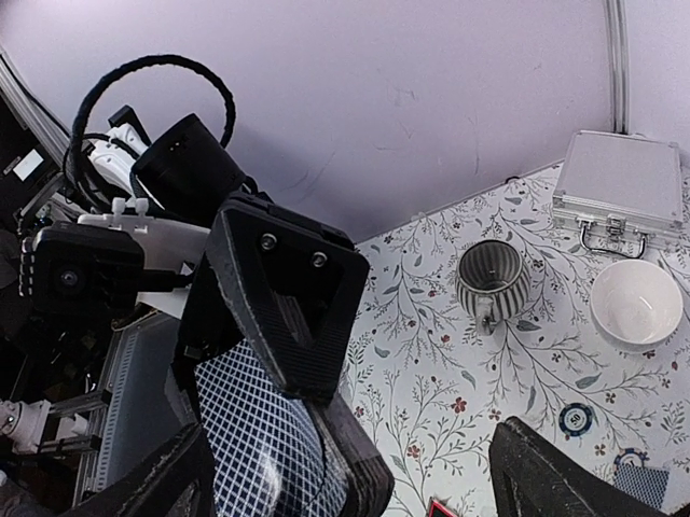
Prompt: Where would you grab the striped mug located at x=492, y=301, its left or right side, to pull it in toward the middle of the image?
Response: Left

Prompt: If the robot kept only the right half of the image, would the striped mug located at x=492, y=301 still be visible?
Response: Yes

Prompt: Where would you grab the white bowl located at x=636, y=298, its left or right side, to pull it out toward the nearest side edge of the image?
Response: Right

